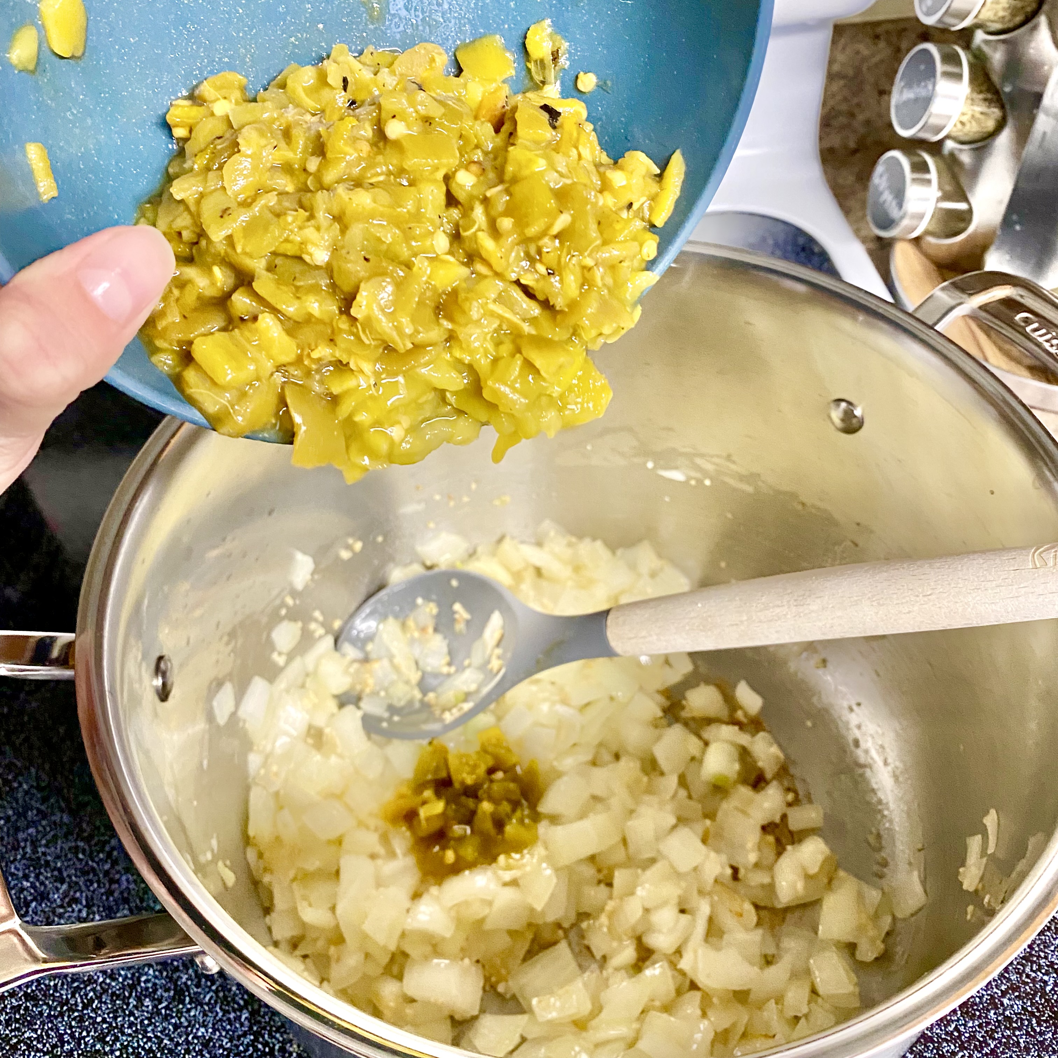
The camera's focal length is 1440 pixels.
The estimated depth of the gray silicone spoon head at (479, 601) from the camera is 0.458 metres.
Looking at the spot at pixel (230, 8) and the chopped green chile at (467, 806), what sits nearer the lens is the spot at pixel (230, 8).
As the crow flies, the chopped green chile at (467, 806) to the yellow chile mixture at (397, 253) is 0.174 metres.
The depth at the yellow chile mixture at (397, 253) is 0.336 metres.
